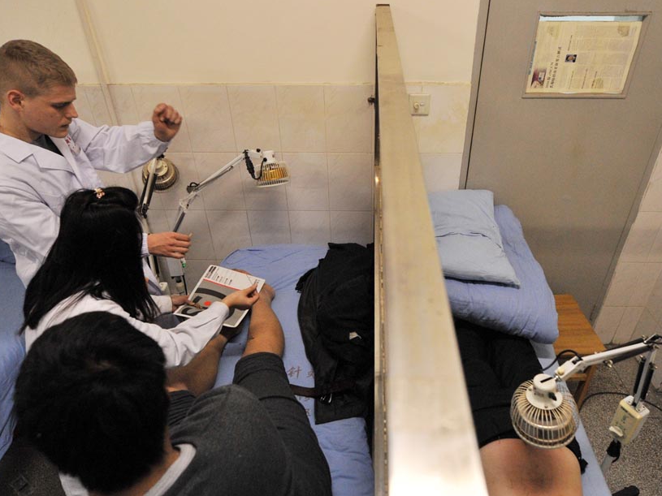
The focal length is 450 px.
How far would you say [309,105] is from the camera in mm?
2021

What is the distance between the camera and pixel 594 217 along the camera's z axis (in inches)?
85.5

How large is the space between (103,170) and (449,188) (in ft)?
5.05

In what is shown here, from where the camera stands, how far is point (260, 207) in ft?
7.56

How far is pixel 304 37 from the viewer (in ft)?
6.17

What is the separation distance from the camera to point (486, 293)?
158 cm

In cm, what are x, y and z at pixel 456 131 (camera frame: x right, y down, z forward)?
(57, -53, 202)

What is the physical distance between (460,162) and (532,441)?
1.49m

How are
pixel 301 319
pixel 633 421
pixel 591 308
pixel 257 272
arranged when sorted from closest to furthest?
pixel 633 421 < pixel 301 319 < pixel 257 272 < pixel 591 308

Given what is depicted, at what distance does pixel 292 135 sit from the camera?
2101 millimetres

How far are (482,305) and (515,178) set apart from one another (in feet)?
2.75

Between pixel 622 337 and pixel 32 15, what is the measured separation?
3274 mm

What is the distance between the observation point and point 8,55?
1.38m

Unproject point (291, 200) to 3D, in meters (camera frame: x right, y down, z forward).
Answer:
(-0.20, -0.24, 2.28)

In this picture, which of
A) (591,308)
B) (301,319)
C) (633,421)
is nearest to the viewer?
(633,421)

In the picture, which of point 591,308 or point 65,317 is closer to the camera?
point 65,317

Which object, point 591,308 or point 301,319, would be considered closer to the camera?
point 301,319

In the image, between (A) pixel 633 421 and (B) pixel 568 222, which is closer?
(A) pixel 633 421

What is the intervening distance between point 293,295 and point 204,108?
36.8 inches

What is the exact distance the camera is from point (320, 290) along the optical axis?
5.82 feet

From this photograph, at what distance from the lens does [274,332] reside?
5.27 feet

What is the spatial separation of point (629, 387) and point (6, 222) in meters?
2.77

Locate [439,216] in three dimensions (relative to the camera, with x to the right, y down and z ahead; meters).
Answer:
(0.46, -0.13, 1.90)
